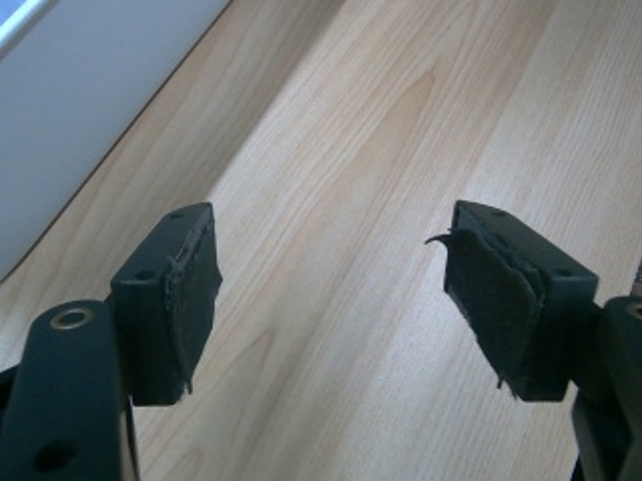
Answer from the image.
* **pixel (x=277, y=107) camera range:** 19.3 centimetres.
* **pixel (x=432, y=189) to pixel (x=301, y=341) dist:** 8.6 centimetres.
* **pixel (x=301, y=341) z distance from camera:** 16.6 centimetres.
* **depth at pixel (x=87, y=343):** 6.5 centimetres.
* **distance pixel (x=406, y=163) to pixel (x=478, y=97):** 5.3 centimetres.
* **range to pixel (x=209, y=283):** 10.0 centimetres.
